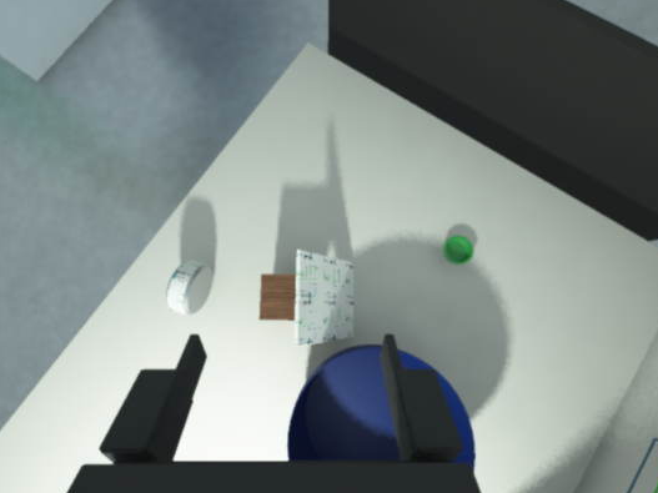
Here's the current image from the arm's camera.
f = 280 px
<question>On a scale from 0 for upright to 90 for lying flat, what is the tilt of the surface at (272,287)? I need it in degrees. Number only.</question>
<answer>90</answer>
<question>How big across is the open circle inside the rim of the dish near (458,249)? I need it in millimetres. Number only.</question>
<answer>44</answer>
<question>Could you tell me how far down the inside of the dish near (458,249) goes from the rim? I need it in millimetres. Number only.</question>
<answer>11</answer>
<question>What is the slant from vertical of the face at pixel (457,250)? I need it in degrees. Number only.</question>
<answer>88</answer>
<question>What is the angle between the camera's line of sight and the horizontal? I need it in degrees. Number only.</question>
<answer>79</answer>
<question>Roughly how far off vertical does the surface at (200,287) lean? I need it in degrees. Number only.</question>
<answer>0</answer>
